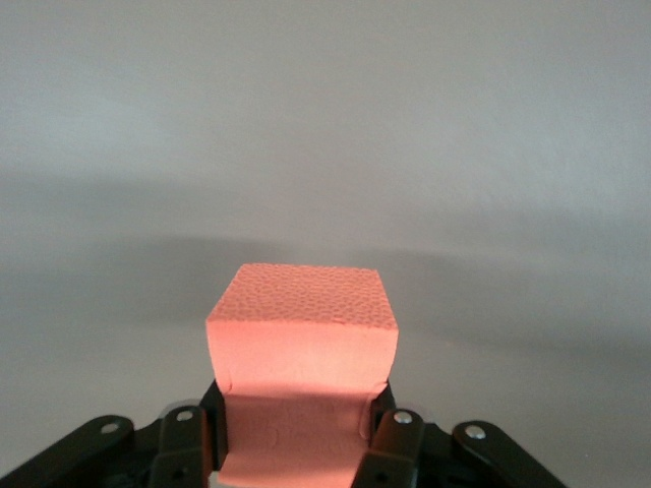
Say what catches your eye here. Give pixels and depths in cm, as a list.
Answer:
- orange block (299, 324): 12.4 cm

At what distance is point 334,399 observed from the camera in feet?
0.426

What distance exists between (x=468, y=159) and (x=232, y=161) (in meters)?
0.183

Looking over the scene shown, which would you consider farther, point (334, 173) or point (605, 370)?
point (605, 370)

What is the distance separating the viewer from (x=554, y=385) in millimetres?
340

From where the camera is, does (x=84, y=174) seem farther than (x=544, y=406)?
No

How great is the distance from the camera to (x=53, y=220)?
0.316m

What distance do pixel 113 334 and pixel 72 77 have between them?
20.7 cm

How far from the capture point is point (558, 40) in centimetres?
28.8

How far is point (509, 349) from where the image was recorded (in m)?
0.333

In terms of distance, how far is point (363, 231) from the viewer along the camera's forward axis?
0.316 metres

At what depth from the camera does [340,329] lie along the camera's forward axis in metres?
0.124

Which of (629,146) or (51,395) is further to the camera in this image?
(51,395)

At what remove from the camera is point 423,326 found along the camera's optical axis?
0.330 metres

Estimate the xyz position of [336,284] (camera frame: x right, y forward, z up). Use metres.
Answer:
(0.003, 0.158, -0.014)

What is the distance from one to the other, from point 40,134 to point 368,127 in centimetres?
25.5

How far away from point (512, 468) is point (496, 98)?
0.903ft

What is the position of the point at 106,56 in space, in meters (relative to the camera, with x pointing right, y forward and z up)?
(-0.166, 0.292, 0.144)
